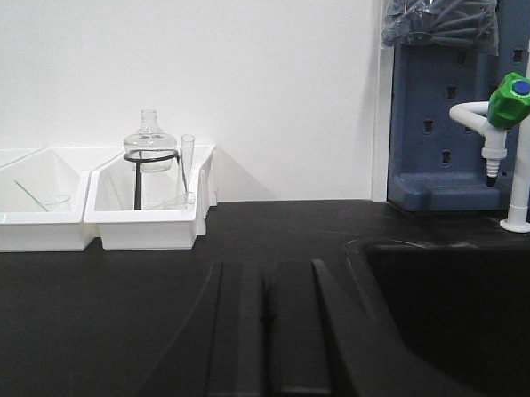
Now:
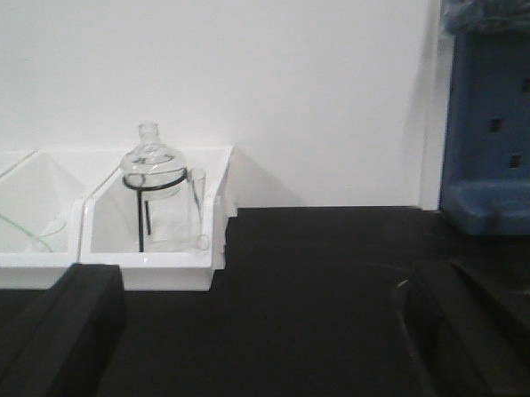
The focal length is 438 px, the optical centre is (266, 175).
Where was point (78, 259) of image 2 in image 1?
[83, 216]
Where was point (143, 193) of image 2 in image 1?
[140, 165]
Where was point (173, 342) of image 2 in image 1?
[161, 276]
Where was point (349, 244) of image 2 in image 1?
[311, 221]
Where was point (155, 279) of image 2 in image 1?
[146, 236]
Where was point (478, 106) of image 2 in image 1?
[413, 110]
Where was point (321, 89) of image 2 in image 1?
[288, 97]
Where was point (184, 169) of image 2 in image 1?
[175, 150]
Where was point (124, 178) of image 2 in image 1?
[125, 154]
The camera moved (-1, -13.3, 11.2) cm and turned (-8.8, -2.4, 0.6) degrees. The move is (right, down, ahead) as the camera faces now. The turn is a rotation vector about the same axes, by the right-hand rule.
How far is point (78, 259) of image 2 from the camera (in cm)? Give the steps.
In image 1: (83, 216)
Lens distortion: small
With the camera's turn undone = (83, 216) rotated by (8.8, 2.4, -0.6) degrees = (105, 150)
Parallax in y = 150 - 259 = -109 px
Pixels from centre = 150 - 175 = -25 px
Depth = (focal length * move down - pixels from centre * move ahead) / parallax = (438 * (-13.3) - (-25) * 11.2) / (-109) = (-5825.4 - (-280)) / (-109) = -5545.4 / (-109) = 50.9 cm
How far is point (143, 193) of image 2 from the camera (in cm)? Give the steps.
In image 1: (140, 165)
Lens distortion: small
With the camera's turn undone = (140, 165) rotated by (8.8, 2.4, -0.6) degrees = (157, 99)
Parallax in y = 99 - 193 = -94 px
Pixels from centre = 99 - 175 = -76 px
Depth = (focal length * move down - pixels from centre * move ahead) / parallax = (438 * (-13.3) - (-76) * 11.2) / (-94) = (-5825.4 - (-851.2)) / (-94) = -4974.2 / (-94) = 52.9 cm
